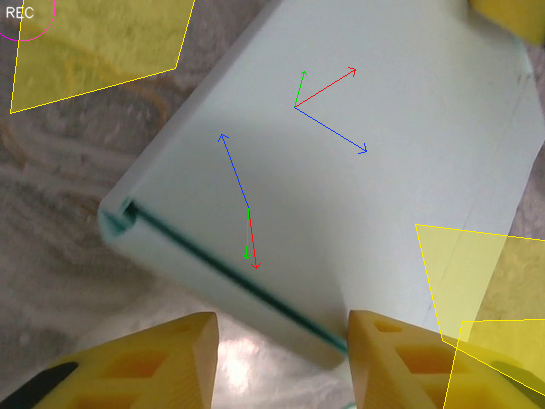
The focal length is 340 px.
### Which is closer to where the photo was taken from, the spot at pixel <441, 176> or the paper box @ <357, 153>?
The nearer to the camera, of the spot at pixel <441, 176> and the paper box @ <357, 153>, is the paper box @ <357, 153>.

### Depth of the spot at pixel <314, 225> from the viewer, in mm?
The range from the camera to the spot at pixel <314, 225> is 87 mm.

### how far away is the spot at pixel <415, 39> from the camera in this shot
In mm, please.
The camera depth at the spot at pixel <415, 39> is 104 mm.

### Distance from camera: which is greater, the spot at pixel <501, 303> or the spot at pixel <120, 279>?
Between the spot at pixel <120, 279> and the spot at pixel <501, 303>, the one that lies farther from the camera is the spot at pixel <501, 303>.

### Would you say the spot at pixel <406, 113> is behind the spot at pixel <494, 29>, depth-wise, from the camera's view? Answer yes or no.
No

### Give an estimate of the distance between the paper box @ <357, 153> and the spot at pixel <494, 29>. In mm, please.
A straight line from the paper box @ <357, 153> to the spot at pixel <494, 29> would be 90 mm long.

